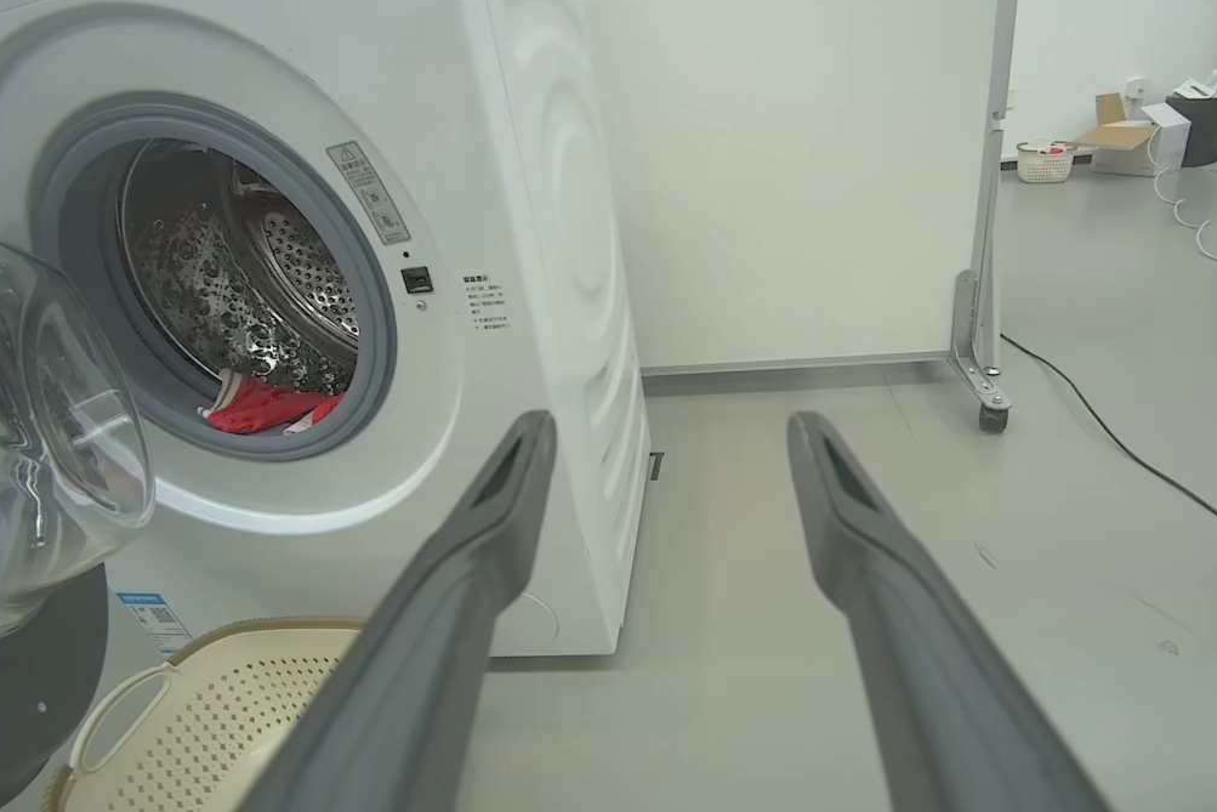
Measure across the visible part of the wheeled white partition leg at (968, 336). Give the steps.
True span ≈ 25.9 cm
Endpoints: (955, 285), (992, 431)
Apparent span = √((992 − 955)² + (431 − 285)²) = 151 px
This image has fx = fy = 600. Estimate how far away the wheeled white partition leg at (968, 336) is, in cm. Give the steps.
Distance from the camera = focal length × true span / apparent span = 600 × 25.9 / 151 = 102.9 cm
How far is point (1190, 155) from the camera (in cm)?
228.7
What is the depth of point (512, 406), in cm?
50.1
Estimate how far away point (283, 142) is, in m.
0.427
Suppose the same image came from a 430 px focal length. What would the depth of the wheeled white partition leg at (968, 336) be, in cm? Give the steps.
Distance from the camera = focal length × true span / apparent span = 430 × 25.9 / 151 = 73.8 cm
